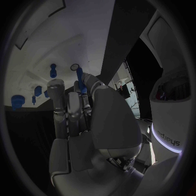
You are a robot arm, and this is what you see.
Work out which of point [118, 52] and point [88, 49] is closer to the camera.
Point [88, 49] is closer to the camera.
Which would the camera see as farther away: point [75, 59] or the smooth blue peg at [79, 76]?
The smooth blue peg at [79, 76] is further away.
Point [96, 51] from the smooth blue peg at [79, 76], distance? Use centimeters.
Just about 6.3 centimeters.
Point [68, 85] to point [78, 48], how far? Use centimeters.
About 13.4 centimeters apart.
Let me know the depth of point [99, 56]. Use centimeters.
Point [99, 56] sits about 12.2 centimeters away.
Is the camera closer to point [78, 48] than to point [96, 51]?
Yes
